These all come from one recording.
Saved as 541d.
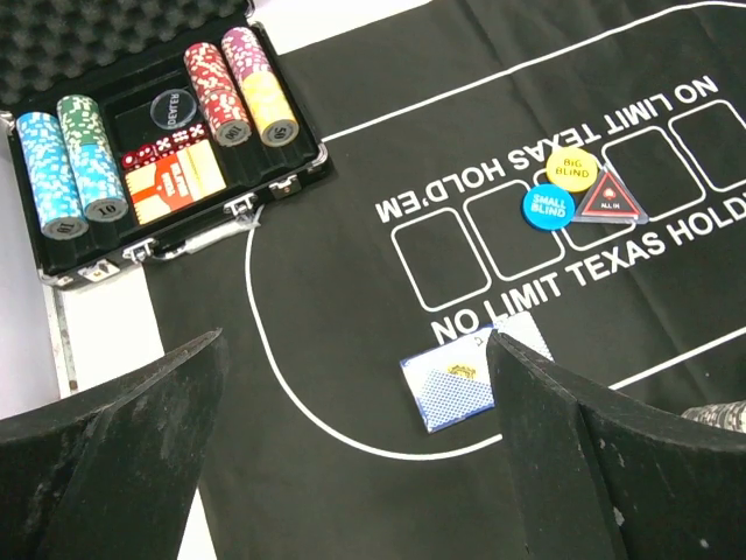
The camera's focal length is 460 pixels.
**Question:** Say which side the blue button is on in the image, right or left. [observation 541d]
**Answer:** right

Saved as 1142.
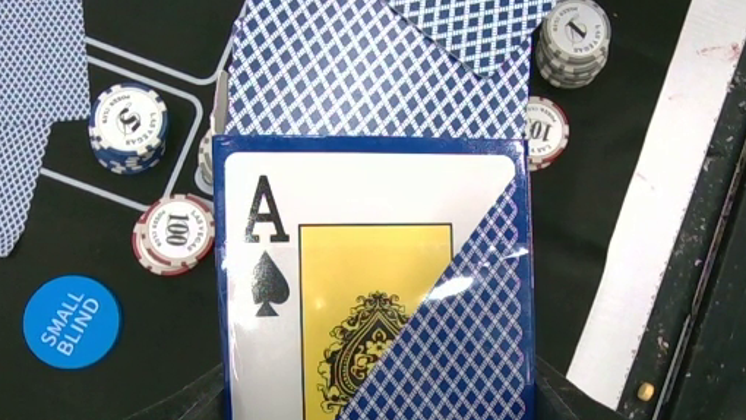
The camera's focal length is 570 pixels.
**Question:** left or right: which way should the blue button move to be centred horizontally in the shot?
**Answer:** right

